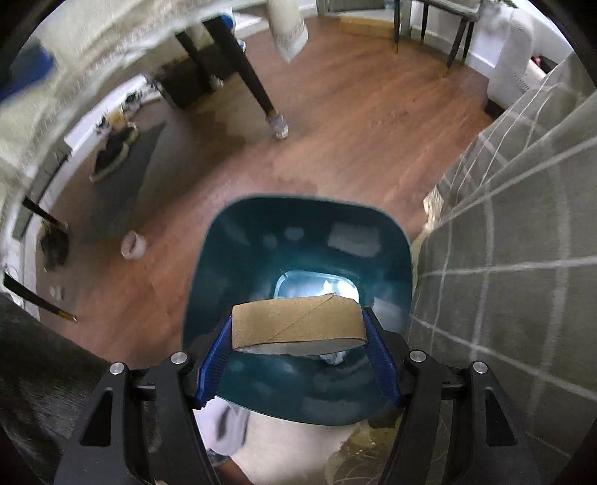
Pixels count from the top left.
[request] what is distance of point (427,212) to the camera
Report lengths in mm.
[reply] About 294 millimetres.
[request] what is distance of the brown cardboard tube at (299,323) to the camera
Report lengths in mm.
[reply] About 95 millimetres.
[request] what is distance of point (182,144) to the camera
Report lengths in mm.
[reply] About 707 millimetres.
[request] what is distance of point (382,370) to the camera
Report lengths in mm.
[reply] About 78 millimetres.
